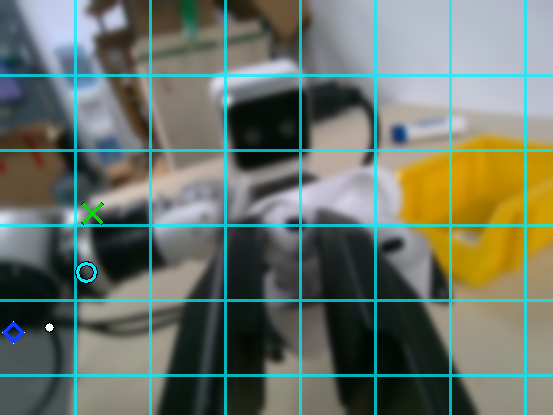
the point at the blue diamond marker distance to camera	0.226 metres
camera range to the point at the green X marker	0.243 metres
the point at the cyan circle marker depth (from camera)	0.230 metres
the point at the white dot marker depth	0.248 metres
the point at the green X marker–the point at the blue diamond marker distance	0.092 metres
